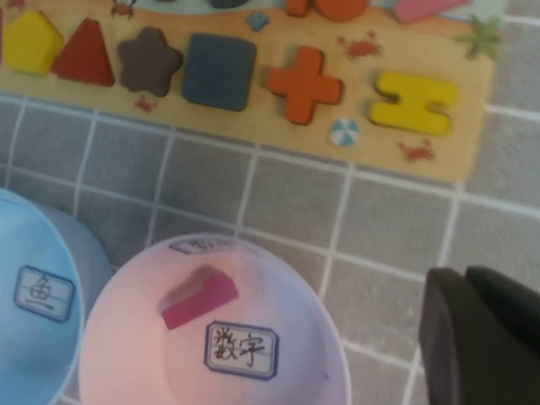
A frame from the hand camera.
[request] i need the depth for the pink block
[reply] 259 millimetres.
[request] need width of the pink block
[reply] 20 millimetres.
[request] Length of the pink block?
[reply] 41 millimetres.
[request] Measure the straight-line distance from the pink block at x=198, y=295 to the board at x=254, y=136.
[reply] 86 millimetres.
